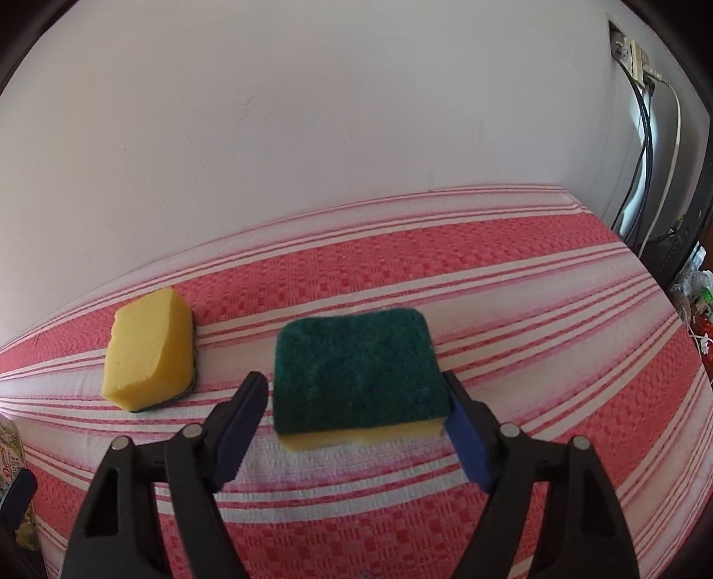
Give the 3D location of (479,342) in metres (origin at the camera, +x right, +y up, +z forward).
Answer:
(0.069, -0.020, 0.133)

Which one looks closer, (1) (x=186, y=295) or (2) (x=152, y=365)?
(2) (x=152, y=365)

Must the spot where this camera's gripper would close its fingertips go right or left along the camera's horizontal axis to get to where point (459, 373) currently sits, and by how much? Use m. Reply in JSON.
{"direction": "right", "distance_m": 0.053}

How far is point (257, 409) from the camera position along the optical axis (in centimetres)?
9.6

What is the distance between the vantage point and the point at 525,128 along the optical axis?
196 millimetres

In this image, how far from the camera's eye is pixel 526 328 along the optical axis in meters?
0.134

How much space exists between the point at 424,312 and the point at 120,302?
0.250m

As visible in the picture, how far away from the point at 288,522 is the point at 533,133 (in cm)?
37.1

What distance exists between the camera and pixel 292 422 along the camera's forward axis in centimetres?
9.2

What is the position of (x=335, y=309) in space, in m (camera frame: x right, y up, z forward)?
(-0.007, -0.003, 0.156)

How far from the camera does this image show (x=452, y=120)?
187 millimetres

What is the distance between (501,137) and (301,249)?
22.5 cm

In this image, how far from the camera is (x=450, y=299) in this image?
0.503 ft

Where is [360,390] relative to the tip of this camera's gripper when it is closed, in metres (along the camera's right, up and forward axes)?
(0.003, 0.005, -0.032)

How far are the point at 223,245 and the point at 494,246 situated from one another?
0.714 ft

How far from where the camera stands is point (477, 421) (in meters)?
0.076

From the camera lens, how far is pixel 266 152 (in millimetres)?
180

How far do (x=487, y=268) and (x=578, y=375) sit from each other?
9.3 cm

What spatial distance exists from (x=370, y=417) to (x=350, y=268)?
10.6 centimetres

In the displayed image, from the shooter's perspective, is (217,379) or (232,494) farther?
(217,379)

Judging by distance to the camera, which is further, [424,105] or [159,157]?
[424,105]

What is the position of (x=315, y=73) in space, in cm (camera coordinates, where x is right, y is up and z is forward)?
(-2.3, 16.3, 14.1)

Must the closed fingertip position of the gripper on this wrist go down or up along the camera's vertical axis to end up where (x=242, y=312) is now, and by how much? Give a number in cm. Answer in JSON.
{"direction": "up", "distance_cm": 3.1}

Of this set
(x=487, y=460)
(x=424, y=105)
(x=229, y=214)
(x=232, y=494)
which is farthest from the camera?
(x=229, y=214)

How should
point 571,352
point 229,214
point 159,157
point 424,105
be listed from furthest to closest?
point 229,214 → point 424,105 → point 159,157 → point 571,352

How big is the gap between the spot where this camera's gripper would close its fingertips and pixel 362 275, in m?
0.070

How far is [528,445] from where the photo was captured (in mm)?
61
